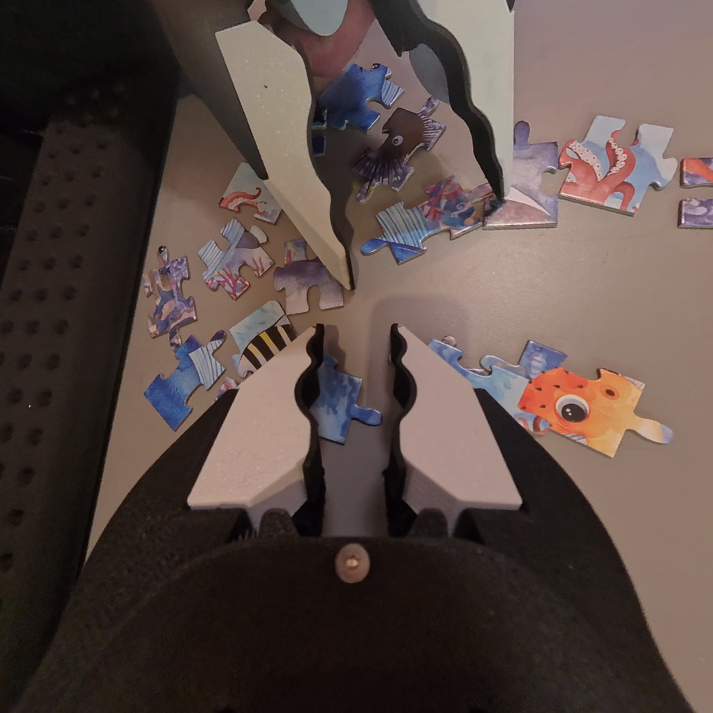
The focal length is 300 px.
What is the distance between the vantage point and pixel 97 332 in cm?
18.2

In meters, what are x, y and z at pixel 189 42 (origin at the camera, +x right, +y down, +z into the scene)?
(-0.051, -0.096, 0.092)

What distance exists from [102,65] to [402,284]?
0.882 ft

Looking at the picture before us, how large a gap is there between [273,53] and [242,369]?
0.443ft

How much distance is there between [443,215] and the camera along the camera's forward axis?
16.1 cm

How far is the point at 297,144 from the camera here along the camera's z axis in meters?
0.112

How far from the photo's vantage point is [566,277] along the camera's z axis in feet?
0.464

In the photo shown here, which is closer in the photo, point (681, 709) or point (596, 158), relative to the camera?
point (681, 709)

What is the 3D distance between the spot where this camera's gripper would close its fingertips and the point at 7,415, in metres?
0.216

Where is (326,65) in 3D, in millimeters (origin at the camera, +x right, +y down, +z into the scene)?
(-13, -123, 127)

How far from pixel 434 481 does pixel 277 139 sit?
0.125 metres

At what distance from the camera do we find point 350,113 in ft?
0.617

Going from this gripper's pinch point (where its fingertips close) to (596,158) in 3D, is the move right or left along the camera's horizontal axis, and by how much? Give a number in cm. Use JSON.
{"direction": "right", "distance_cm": 11.8}

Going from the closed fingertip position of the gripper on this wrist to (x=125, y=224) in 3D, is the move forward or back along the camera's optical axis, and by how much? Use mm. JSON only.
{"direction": "forward", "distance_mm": 44}

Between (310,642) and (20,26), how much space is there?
349 millimetres

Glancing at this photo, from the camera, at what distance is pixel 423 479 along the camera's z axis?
0.222 feet

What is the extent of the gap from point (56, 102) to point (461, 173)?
0.305 meters

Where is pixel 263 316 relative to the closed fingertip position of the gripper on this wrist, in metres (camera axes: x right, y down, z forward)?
(-0.055, -0.009, 0.023)

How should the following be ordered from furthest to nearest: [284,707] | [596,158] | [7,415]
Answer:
1. [7,415]
2. [596,158]
3. [284,707]

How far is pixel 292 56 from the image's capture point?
0.322ft

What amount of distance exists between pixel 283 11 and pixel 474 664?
17.7 cm

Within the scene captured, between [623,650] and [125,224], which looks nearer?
[623,650]

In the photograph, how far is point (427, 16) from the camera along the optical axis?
99mm

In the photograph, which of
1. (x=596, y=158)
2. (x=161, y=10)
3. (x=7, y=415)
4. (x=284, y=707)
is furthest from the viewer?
(x=7, y=415)

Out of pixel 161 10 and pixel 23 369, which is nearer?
pixel 161 10

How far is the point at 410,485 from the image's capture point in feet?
0.234

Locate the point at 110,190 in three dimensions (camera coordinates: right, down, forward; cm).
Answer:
(-16.2, -10.9, 19.7)
